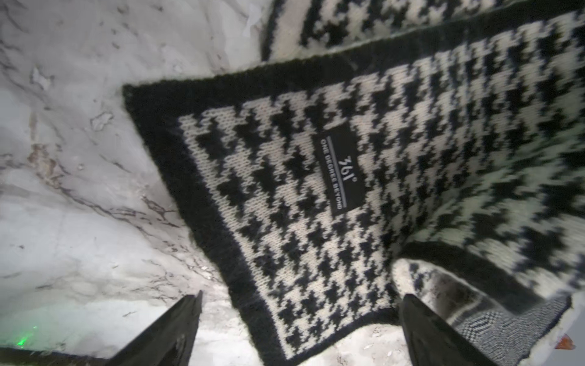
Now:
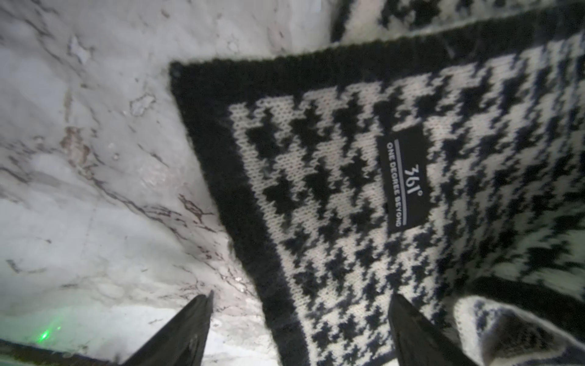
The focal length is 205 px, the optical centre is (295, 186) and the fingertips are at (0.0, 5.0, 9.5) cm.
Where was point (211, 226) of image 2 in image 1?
[174, 222]
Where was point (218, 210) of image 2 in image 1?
[177, 206]
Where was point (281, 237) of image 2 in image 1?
[236, 226]
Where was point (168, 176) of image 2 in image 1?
[130, 180]
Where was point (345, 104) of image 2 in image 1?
[279, 110]
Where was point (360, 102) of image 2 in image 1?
[292, 108]
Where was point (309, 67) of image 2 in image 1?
[244, 82]
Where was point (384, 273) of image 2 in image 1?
[336, 251]
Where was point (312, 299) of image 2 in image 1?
[272, 278]
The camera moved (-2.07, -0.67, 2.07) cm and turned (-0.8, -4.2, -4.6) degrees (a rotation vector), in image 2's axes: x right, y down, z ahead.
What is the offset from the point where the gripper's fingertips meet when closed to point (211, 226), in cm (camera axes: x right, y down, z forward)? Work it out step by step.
In image 1: (174, 222)
Lens distortion: small
With the camera's turn undone = (174, 222) rotated by (0.8, 4.2, 4.6) degrees = (191, 209)
Shift in x = 191 − 211 = -20 px
Pixels from centre = 191 − 295 = -104 px
Depth = (focal length × move right − pixels from centre × move ahead) / shift = (205 × (-2.07) − (-104) × 2.07) / (-20) = (-424.35 − (-215.28)) / (-20) = -209.07 / (-20) = 10.5 cm
Right of the camera = (x − centre x) × depth / focal length = (211 − 295) × 10.5 / 205 = -4.3 cm
Down from the camera = (y − centre y) × depth / focal length = (226 − 186) × 10.5 / 205 = 2.0 cm
From the fingertips = (right, down, depth) − fingertips = (-4.3, 2.0, 10.5) − (0.0, 5.0, 9.5) = (-4.3, -3.0, 1.0) cm
Would closing now pinch that exact spot? no
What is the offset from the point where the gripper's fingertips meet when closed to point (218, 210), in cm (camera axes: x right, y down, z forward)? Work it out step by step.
In image 1: (177, 206)
Lens distortion: small
With the camera's turn undone = (177, 206) rotated by (0.8, 4.2, 4.6) degrees = (195, 194)
Shift in x = 195 − 218 = -23 px
Pixels from centre = 195 − 295 = -100 px
Depth = (focal length × move right − pixels from centre × move ahead) / shift = (205 × (-2.07) − (-100) × 2.07) / (-23) = (-424.35 − (-207)) / (-23) = -217.35 / (-23) = 9.4 cm
Right of the camera = (x − centre x) × depth / focal length = (218 − 295) × 9.4 / 205 = -3.5 cm
Down from the camera = (y − centre y) × depth / focal length = (210 − 186) × 9.4 / 205 = 1.1 cm
From the fingertips = (right, down, depth) − fingertips = (-3.5, 1.1, 9.4) − (0.0, 5.0, 9.5) = (-3.5, -3.9, -0.1) cm
Would closing now pinch that exact spot? no
